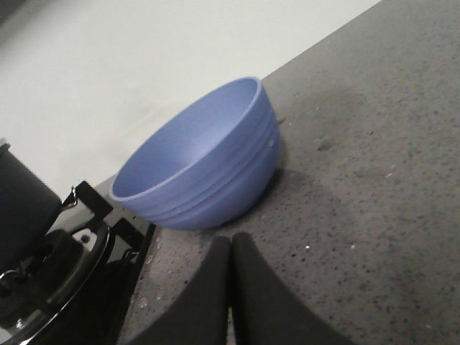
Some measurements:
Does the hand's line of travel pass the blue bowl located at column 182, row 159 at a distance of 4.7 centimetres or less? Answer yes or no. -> no
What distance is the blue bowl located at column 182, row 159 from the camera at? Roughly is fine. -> It's 35 centimetres away.
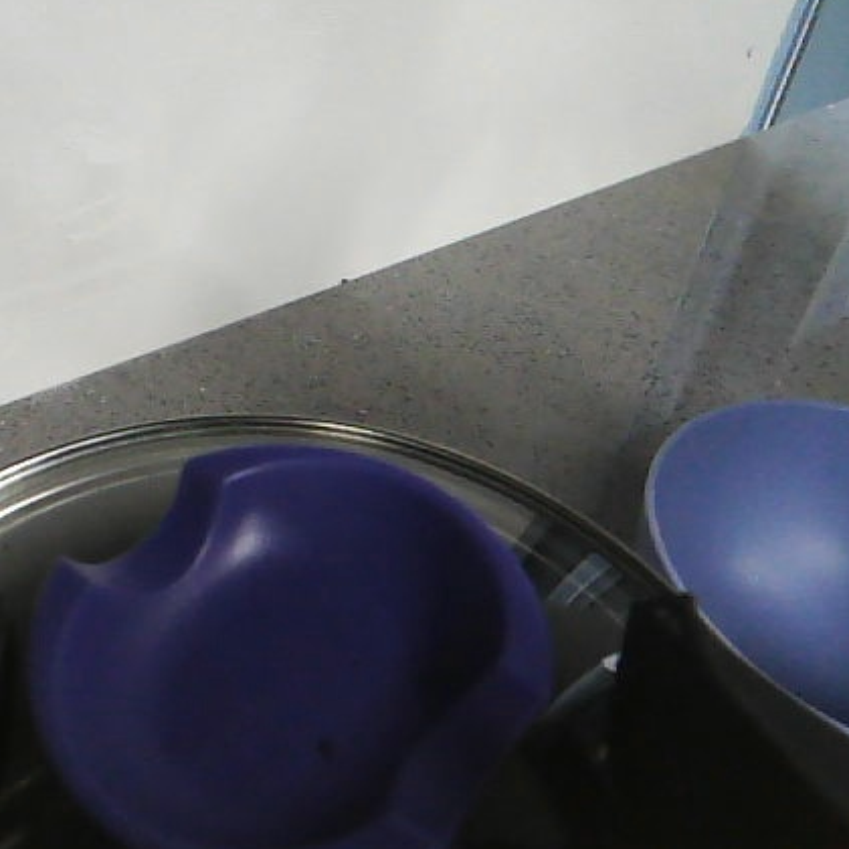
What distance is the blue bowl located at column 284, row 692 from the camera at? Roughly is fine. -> It's 12 centimetres away.
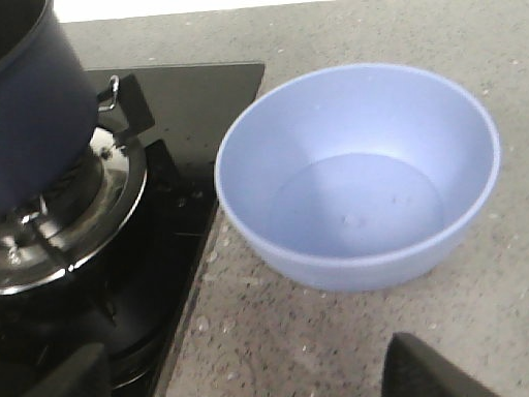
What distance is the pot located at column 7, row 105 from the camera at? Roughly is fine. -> It's 27 centimetres away.
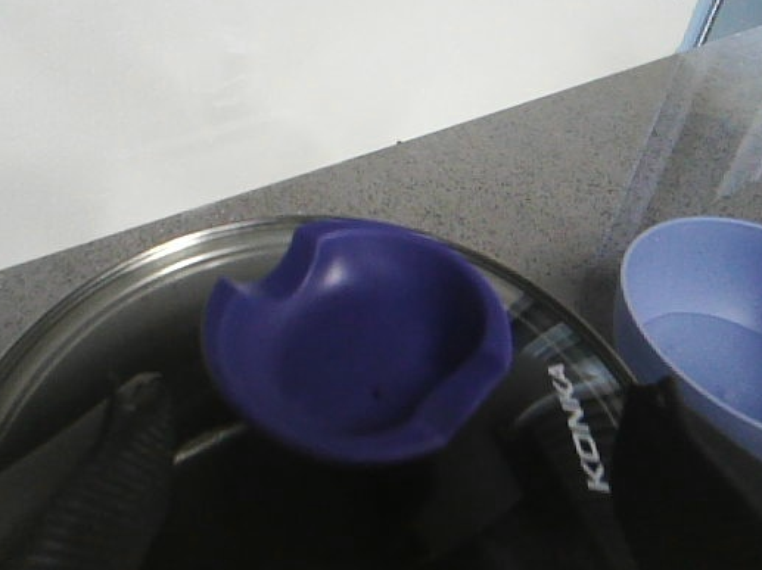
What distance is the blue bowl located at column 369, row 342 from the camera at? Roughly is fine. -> It's 15 centimetres away.
